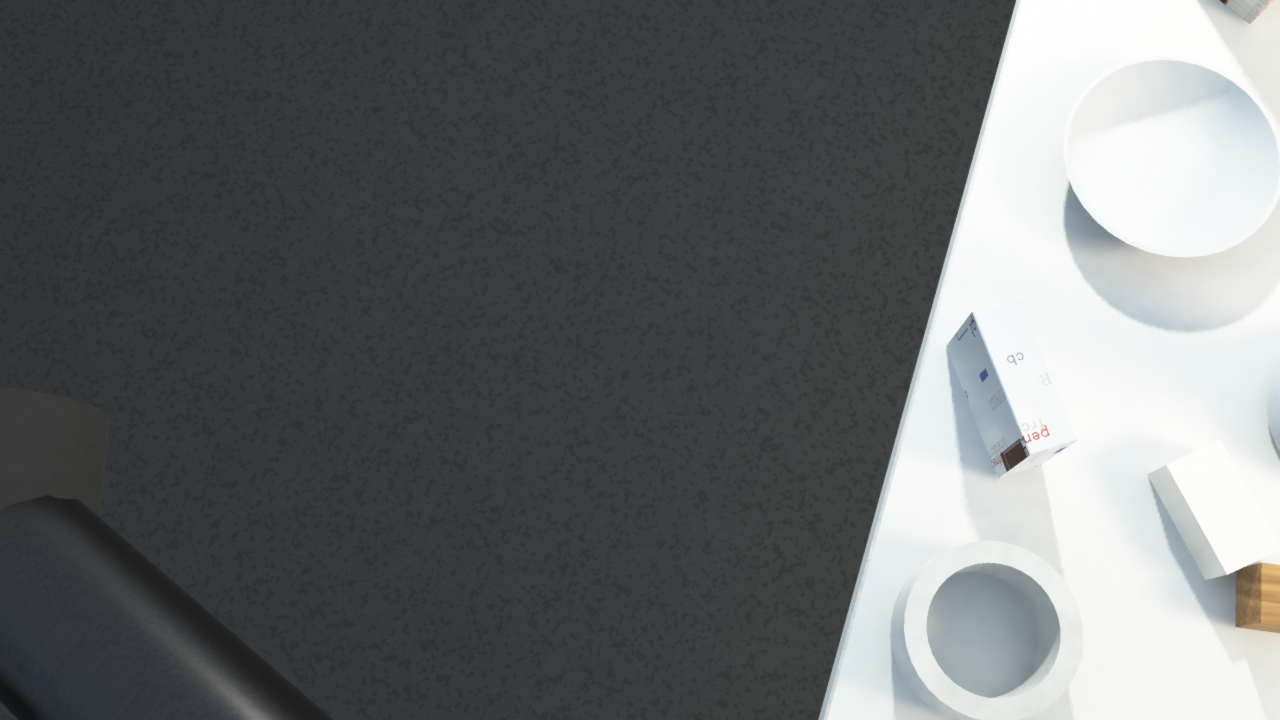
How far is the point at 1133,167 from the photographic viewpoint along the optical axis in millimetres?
862

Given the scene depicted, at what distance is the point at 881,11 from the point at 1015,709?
1431 mm

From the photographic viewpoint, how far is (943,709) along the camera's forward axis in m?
0.755

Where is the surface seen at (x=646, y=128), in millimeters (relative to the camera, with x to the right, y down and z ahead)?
(10, -341, 1914)

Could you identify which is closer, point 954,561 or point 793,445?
point 954,561

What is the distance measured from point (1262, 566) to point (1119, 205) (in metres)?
0.246

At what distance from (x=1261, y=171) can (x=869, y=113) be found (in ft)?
3.611

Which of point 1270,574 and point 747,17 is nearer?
point 1270,574

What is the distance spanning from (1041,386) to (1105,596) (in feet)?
0.475

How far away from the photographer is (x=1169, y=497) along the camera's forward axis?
2.606 feet

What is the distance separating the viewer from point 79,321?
1852 millimetres

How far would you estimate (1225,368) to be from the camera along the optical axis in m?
0.828

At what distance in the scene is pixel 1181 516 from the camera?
78.9cm

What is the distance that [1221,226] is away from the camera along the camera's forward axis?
33.01 inches

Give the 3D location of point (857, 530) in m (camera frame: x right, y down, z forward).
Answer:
(0.293, 0.229, 1.751)

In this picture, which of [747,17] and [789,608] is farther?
[747,17]

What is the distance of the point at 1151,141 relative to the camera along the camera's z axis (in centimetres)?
86.6

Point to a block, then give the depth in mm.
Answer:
(1214, 511), 772 mm
